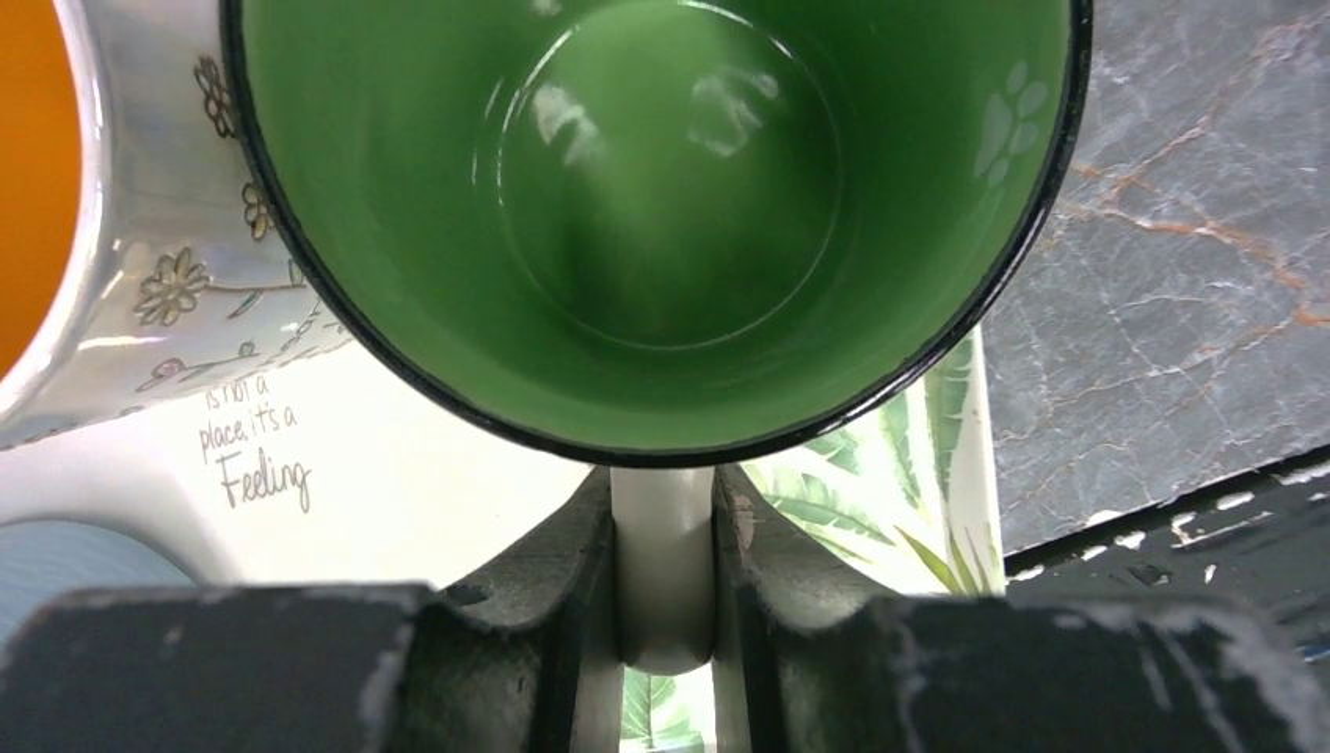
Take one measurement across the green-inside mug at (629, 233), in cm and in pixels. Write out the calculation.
True size ≈ 8.8 cm
Edges: (281, 233), (1035, 233)
Size in pixels = 1035 − 281 = 754 px
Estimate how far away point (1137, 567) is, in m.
0.216
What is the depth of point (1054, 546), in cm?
21.5
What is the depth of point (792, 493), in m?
0.205
